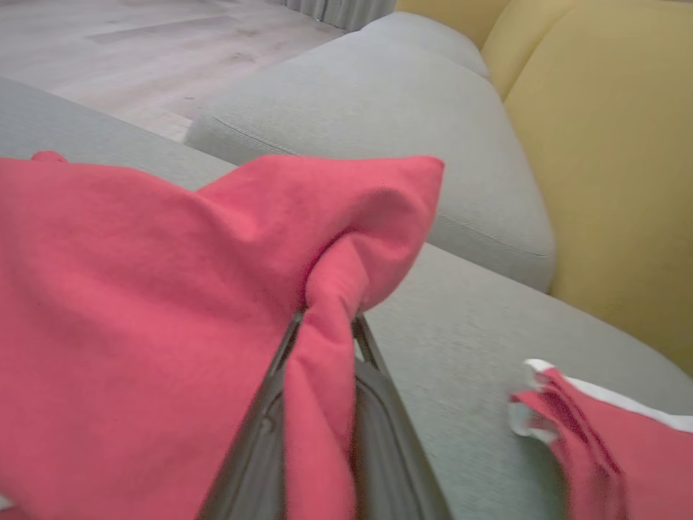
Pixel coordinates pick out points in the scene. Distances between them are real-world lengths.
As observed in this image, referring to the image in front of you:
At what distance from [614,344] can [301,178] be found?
0.364 meters

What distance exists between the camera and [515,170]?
2.088 feet

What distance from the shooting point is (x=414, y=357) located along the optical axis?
0.686 feet

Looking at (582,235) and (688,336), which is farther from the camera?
(582,235)

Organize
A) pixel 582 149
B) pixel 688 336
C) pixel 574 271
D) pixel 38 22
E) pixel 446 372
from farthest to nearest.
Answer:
pixel 38 22 → pixel 582 149 → pixel 574 271 → pixel 688 336 → pixel 446 372

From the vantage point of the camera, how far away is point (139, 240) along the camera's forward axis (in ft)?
0.338

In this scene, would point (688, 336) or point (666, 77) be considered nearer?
point (688, 336)

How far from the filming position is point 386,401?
68 millimetres

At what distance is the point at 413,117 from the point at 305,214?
0.568 meters

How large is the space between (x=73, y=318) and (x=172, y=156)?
24.5cm

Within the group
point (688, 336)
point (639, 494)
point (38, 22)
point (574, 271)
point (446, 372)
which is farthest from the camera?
point (38, 22)

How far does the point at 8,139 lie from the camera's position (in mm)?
237

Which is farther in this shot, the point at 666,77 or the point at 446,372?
the point at 666,77

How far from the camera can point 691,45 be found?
511 millimetres

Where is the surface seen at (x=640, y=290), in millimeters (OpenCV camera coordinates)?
(346, 36, 429)

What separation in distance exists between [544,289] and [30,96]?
0.625 m

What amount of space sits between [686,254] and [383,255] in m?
0.460

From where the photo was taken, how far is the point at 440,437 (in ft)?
0.573

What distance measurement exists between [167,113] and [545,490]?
129.8 centimetres

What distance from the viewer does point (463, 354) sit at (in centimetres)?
22.8

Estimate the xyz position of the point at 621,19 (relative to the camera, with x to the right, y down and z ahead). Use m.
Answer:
(0.560, -0.488, 0.764)

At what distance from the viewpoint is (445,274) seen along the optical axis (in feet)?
0.997

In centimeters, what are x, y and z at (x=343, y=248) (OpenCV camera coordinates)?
(-0.1, -0.3, 9.7)
